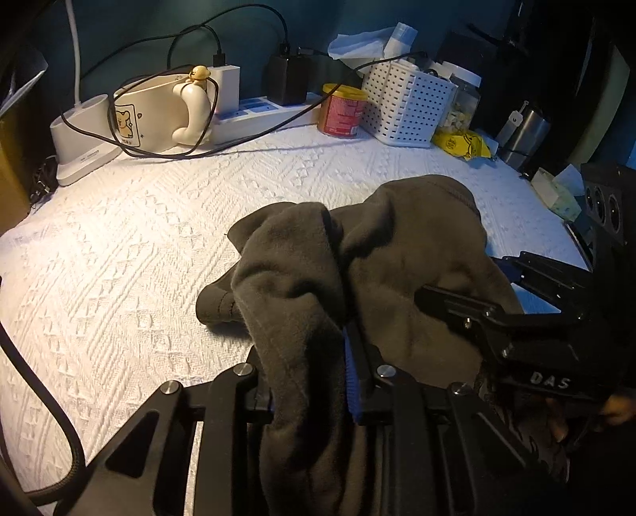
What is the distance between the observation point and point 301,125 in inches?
10.97

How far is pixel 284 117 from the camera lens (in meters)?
0.26

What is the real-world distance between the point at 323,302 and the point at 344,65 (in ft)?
1.06

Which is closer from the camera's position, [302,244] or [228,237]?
[302,244]

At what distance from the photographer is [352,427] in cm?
8.1

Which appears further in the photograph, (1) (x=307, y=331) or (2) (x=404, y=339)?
(2) (x=404, y=339)

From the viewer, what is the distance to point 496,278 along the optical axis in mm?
127

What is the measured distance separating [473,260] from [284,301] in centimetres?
12.0

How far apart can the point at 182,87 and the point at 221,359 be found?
0.24 m

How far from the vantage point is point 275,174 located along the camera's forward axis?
8.25 inches

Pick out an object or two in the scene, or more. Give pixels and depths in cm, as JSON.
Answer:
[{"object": "dark grey garment", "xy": [358, 278], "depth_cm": 12.1}, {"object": "cream mug", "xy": [151, 115], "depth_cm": 17.4}, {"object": "bench", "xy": [119, 258], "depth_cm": 13.1}]

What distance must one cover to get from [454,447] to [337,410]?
48mm

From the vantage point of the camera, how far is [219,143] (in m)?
0.23

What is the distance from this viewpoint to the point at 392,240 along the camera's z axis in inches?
5.46

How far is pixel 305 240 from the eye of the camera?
10.8cm

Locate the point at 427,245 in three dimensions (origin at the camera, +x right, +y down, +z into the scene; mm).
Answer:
(68, -11, 139)

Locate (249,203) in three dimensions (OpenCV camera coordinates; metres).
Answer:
(-0.052, -0.046, 0.182)

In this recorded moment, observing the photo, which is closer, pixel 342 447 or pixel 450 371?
pixel 342 447
